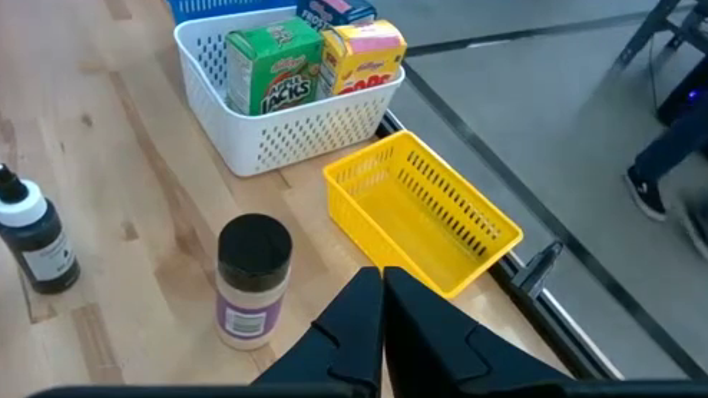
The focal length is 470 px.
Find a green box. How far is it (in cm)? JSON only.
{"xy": [274, 50], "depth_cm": 37.5}
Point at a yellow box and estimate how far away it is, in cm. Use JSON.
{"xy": [364, 45], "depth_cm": 41.2}
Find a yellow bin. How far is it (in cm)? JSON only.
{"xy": [427, 228], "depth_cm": 45.4}
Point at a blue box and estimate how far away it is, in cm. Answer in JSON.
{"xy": [331, 6], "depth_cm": 43.5}
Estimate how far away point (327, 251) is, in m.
0.42
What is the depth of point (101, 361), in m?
0.32
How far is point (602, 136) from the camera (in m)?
2.09
